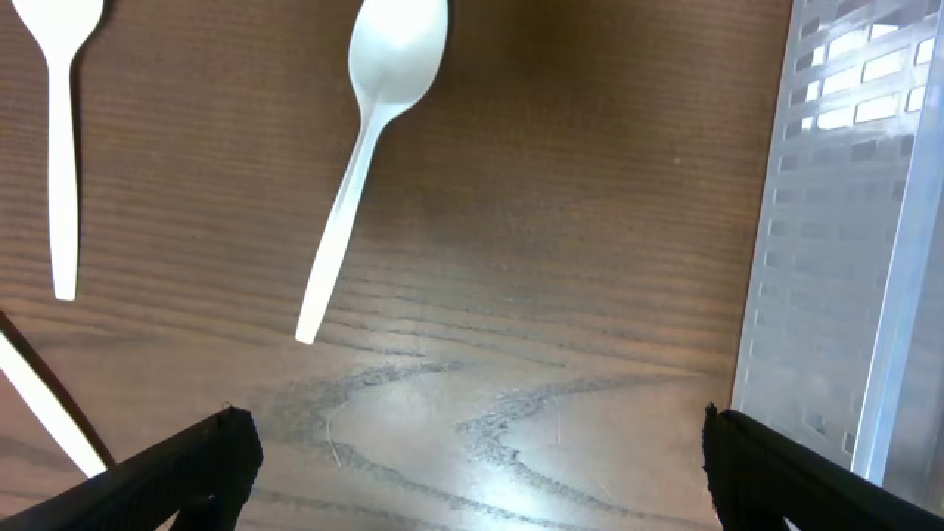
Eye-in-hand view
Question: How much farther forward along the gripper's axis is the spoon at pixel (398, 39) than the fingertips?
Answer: The spoon at pixel (398, 39): 14.9 cm.

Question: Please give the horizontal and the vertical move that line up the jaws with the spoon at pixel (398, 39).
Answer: Approximately 3.1 cm to the left and 7.0 cm up.

